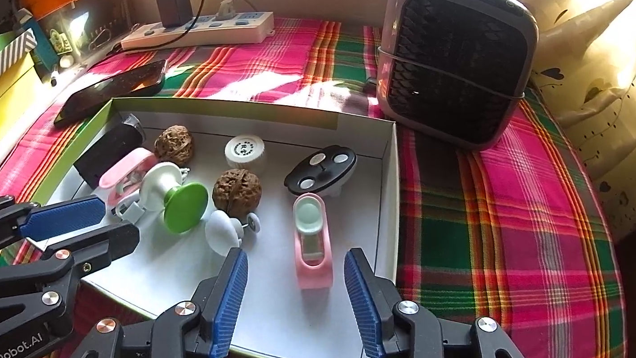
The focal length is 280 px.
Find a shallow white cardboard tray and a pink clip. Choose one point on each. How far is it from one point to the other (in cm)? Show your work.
Shallow white cardboard tray: at (309, 329), depth ≈ 12.4 cm
Pink clip: at (313, 254), depth ≈ 13.0 cm
Gap across the image ≈ 3.8 cm
Depth gap = 13.0 − 12.4 = 0.6 cm
Total distance = √(gap across the image² + depth gap²) = √(3.8² + 0.6²) = 3.8 cm
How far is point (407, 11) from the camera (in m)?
0.144
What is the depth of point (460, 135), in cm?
18.3
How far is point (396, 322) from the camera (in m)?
0.074
